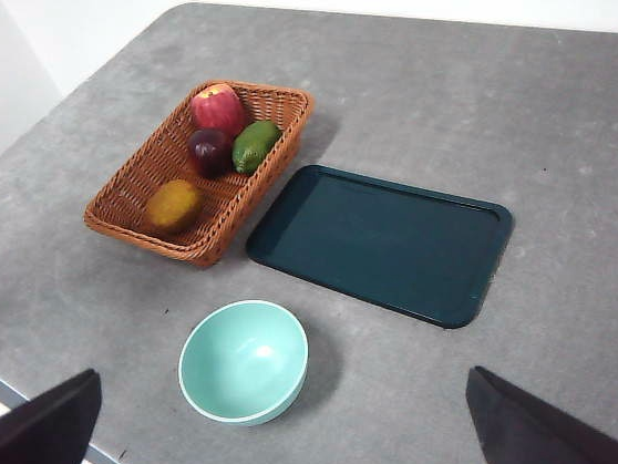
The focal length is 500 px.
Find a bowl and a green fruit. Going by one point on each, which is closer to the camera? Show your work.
Bowl: at (244, 361), depth: about 49.3 cm
Green fruit: at (255, 143), depth: about 61.9 cm
Comparison: 49.3 < 61.9
Closer to the camera: bowl
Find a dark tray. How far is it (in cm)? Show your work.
Pixel: (381, 243)
Edges: (275, 199), (494, 274)
Size in pixels = sqrt((494 - 275)^2 + (274 - 199)^2) = 231 px
Real size: about 27.1 cm
Distance from the camera = focal length * real size / size in pixels = 500 * 27.1 / 231 = 58.7 cm
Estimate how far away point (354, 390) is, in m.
0.465
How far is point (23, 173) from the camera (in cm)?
79.6
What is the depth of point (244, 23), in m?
0.932
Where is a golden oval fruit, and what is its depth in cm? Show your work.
Pixel: (172, 205)
Edges: (154, 227), (195, 186)
Size in pixels = sqrt((195 - 154)^2 + (227 - 186)^2) = 58 px
Real size: about 7.0 cm
Distance from the camera = focal length * real size / size in pixels = 500 * 7.0 / 58 = 60.3 cm
